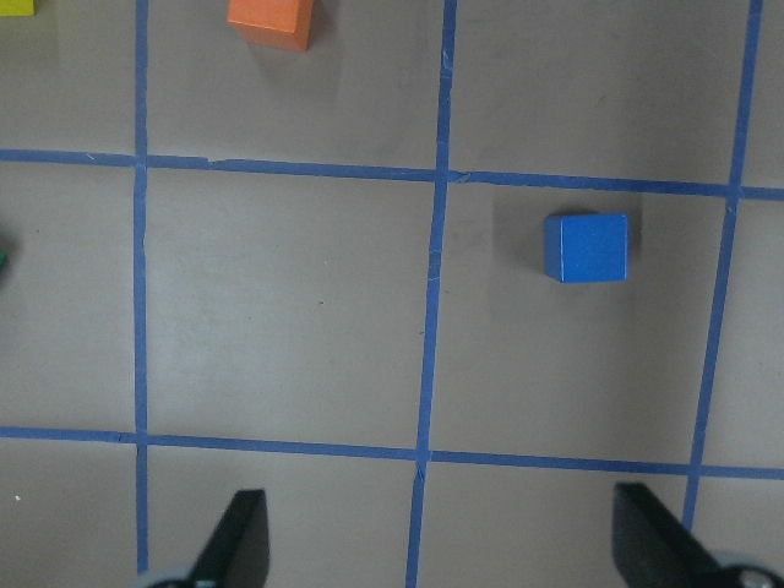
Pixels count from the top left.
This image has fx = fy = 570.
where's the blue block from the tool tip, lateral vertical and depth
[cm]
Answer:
right 12.5 cm / up 6.8 cm / forward 26.4 cm
